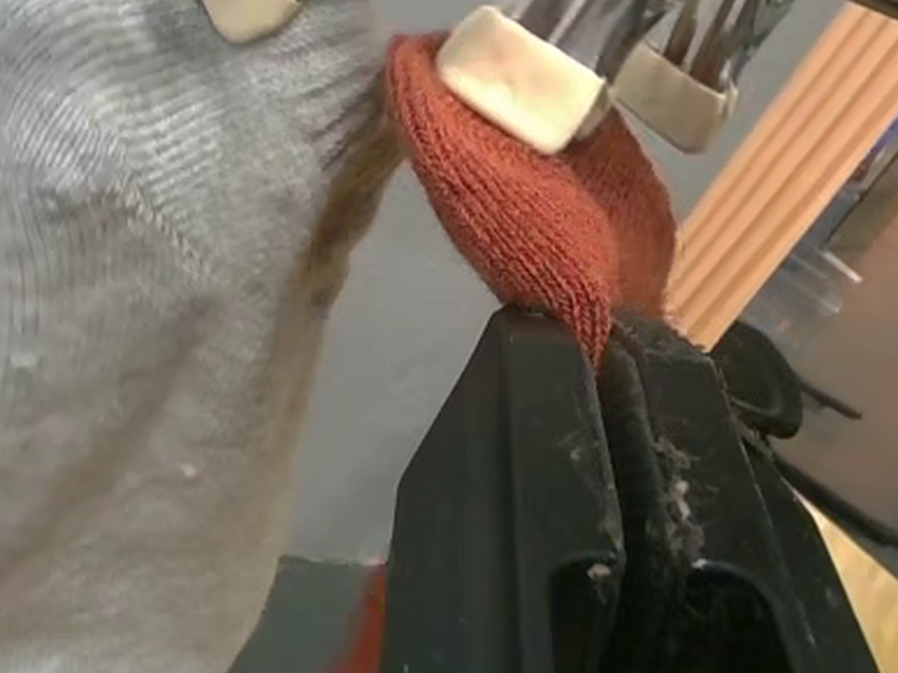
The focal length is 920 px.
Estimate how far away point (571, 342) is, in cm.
8.2
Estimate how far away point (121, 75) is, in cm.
9.6
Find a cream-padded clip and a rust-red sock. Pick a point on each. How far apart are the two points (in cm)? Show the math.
Cream-padded clip: at (518, 75), depth ≈ 9.8 cm
Rust-red sock: at (541, 200), depth ≈ 9.4 cm
Difference in the image plane ≈ 1.4 cm
Depth difference = 9.8 - 9.4 = 0.4 cm
Distance = √(difference in the image plane² + depth difference²) = √(1.4² + 0.4²) = 1.5 cm
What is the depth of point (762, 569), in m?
0.06
